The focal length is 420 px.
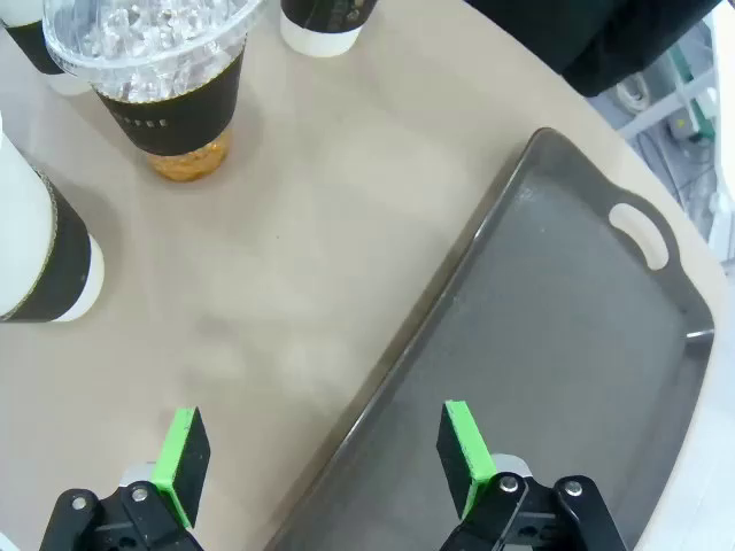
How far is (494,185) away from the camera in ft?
0.983

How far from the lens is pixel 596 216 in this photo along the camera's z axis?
322 mm

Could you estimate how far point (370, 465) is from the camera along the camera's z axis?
0.241 meters

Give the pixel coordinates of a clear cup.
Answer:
[162, 85]

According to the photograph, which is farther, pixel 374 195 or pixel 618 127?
pixel 618 127

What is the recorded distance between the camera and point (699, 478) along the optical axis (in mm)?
334

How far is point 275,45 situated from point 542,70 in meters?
0.250

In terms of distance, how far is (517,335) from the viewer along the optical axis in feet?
0.926

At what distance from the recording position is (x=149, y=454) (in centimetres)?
21.1

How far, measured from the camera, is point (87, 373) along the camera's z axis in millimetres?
208

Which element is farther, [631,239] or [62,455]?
[631,239]

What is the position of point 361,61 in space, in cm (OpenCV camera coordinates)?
(-0.5, -17.3, 28.9)

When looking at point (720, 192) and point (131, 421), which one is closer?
point (131, 421)

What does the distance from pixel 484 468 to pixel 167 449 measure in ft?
0.303

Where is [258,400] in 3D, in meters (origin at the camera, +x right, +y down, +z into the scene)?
(-0.064, 0.067, 0.234)

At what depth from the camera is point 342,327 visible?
253 millimetres

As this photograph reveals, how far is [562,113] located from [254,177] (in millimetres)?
283

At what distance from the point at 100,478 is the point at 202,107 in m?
0.220
